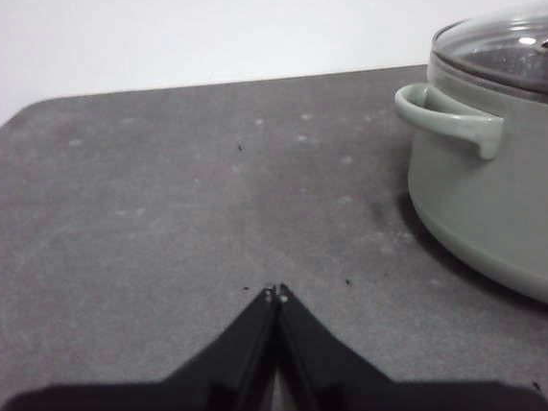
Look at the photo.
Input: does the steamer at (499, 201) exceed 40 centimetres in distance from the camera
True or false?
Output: False.
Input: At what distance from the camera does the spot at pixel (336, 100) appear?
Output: 63.9 centimetres.
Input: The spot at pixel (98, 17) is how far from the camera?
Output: 68.9 centimetres.
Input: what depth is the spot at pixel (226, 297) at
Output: 30.1 centimetres.
